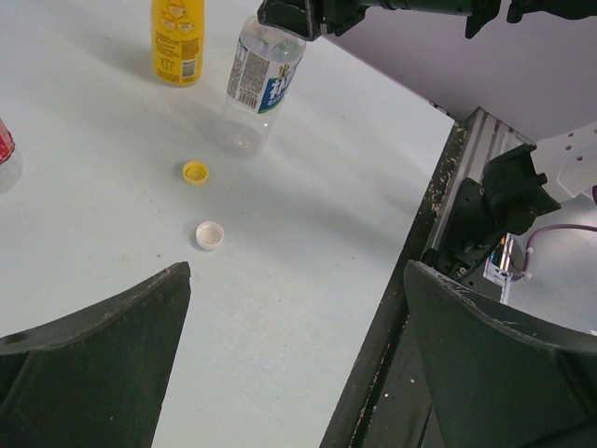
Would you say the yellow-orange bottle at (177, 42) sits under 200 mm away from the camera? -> No
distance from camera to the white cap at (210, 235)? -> 426 mm
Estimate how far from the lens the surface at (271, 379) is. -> 374 mm
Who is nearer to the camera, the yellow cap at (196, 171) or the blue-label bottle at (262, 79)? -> The blue-label bottle
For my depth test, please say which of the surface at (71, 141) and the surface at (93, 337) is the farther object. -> The surface at (71, 141)
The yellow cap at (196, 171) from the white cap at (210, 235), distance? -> 93 mm
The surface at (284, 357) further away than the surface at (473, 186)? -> No
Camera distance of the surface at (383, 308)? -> 451 mm
